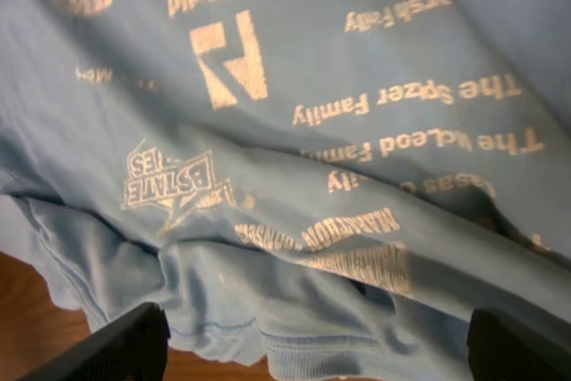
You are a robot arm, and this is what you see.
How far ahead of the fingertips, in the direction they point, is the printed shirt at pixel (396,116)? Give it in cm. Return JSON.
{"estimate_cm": 9.8}
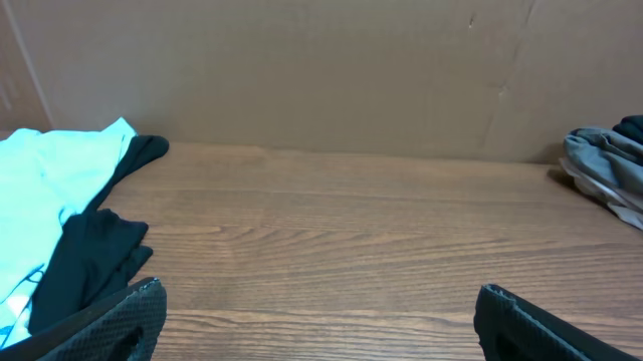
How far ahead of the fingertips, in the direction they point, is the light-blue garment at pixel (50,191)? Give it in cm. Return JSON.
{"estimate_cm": 25.2}
